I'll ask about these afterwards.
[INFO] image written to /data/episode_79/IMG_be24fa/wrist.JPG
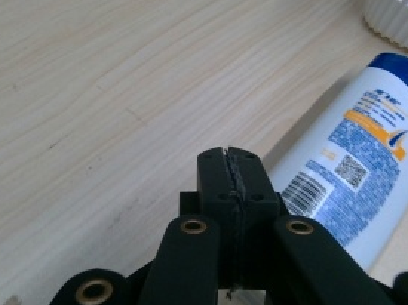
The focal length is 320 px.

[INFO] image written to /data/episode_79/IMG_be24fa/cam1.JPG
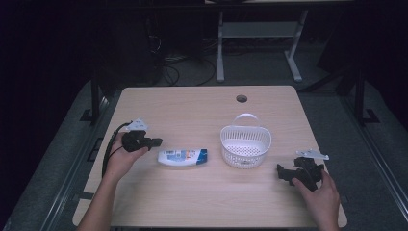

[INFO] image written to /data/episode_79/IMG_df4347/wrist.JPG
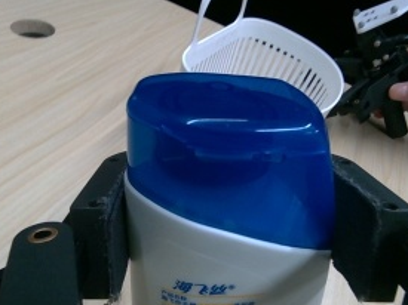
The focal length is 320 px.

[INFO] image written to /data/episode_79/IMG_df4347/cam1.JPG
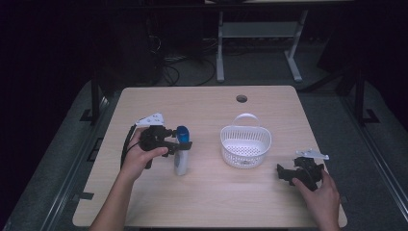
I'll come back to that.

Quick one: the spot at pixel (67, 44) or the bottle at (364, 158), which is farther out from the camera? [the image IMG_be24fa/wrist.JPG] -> The spot at pixel (67, 44) is the farther one.
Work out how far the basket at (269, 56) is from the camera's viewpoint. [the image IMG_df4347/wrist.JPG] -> 328 mm, roughly.
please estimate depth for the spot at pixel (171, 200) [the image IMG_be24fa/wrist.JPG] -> 170 mm, roughly.
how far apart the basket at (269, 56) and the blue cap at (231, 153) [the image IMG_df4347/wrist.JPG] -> The distance is about 284 mm.
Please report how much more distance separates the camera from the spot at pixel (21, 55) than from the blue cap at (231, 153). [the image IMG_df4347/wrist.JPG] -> Approximately 274 mm.
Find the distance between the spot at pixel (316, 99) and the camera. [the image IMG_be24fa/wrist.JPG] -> Estimated at 215 mm.
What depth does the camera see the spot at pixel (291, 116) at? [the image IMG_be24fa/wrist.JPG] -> I'd say 206 mm.
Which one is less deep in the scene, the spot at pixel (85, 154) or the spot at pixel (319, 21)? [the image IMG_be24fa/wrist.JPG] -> the spot at pixel (85, 154)
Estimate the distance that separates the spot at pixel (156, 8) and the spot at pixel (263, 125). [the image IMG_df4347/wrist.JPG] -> roughly 512 mm
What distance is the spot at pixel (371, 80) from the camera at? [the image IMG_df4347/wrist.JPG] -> 361 mm.
